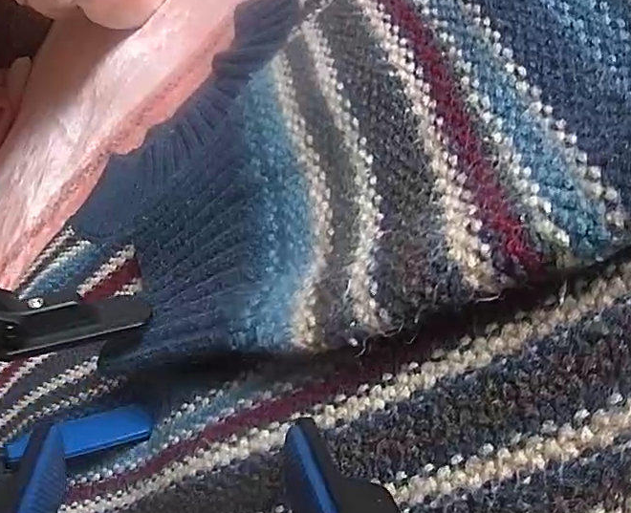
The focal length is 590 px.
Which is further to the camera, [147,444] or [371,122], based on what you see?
[147,444]

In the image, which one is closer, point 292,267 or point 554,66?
point 554,66

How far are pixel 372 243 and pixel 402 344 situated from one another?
0.03 meters

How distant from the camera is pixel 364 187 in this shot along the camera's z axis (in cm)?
15.7

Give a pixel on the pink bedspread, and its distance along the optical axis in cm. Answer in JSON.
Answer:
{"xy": [173, 32], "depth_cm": 39.7}

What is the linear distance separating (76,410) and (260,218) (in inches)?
5.17

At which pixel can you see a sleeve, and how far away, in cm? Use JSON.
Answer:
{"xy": [603, 42], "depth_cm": 11.4}

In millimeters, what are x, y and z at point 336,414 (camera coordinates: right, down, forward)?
(6, 38, 140)

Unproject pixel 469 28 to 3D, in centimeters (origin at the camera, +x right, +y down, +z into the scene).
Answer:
(4.4, -6.1, 14.8)

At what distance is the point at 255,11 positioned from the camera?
262 millimetres

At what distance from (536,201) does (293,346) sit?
0.07 metres

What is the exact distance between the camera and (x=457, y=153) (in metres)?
0.14

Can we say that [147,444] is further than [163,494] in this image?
Yes

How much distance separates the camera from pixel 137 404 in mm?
211

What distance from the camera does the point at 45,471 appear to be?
0.299 feet

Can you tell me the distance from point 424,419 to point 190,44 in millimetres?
312

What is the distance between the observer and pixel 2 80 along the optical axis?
0.87 m

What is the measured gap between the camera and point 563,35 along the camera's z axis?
0.406 feet

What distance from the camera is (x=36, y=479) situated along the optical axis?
0.09 m
